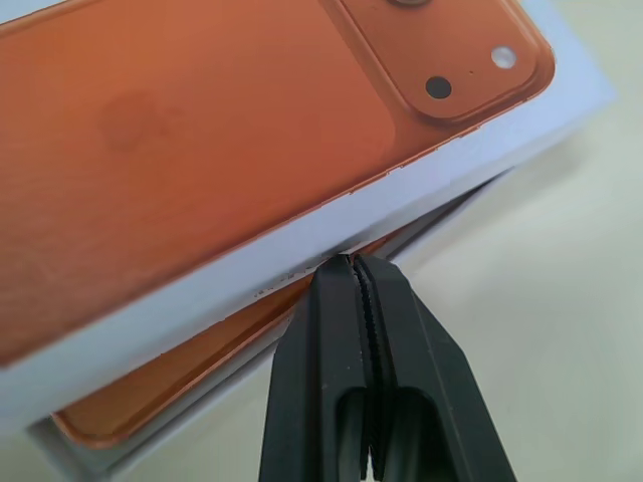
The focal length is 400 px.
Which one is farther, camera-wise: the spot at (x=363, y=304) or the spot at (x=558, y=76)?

Looks like the spot at (x=558, y=76).

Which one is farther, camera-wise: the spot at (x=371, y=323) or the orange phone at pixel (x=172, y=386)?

Looks like the orange phone at pixel (x=172, y=386).

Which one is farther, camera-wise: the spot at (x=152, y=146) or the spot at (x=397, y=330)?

Looks like the spot at (x=152, y=146).

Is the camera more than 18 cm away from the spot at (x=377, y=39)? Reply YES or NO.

NO

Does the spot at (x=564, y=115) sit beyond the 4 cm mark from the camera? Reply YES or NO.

YES

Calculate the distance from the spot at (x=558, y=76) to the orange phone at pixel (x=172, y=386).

Straight line: 12 cm.

